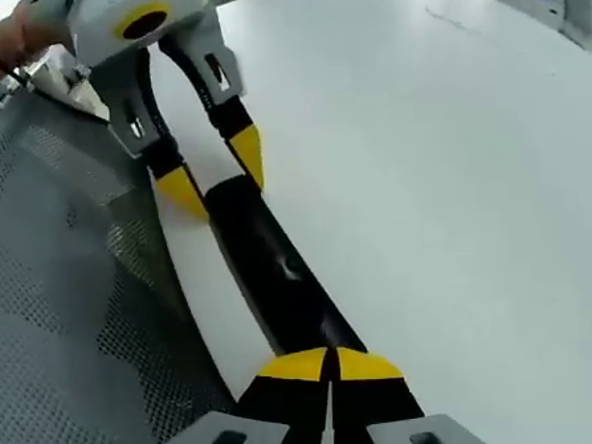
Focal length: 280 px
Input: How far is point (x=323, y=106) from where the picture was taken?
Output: around 9.9 inches
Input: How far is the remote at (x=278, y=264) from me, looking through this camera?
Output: around 6.5 inches
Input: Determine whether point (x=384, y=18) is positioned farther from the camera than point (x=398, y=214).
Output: yes
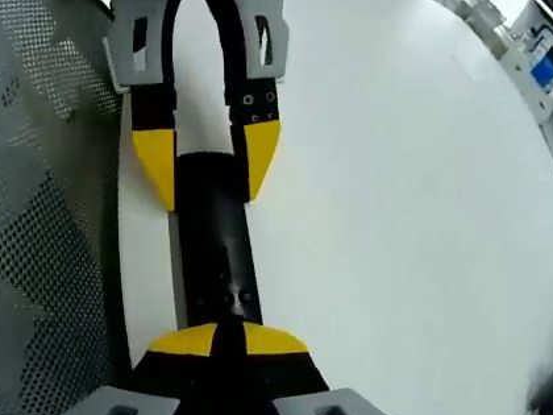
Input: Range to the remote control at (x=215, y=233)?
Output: around 5.6 inches
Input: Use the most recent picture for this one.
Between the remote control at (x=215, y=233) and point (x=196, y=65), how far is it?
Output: around 5.8 inches
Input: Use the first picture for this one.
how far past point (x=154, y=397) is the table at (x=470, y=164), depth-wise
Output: around 2.7 inches
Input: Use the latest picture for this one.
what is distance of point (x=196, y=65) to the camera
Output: around 8.0 inches
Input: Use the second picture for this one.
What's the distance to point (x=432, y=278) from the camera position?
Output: around 7.8 inches
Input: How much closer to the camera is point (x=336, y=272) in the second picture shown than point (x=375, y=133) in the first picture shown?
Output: 2.0 inches
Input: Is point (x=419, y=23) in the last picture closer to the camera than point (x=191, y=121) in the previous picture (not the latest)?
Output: no
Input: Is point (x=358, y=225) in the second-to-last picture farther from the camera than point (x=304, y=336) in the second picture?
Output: yes
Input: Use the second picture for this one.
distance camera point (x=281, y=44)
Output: around 4.9 inches
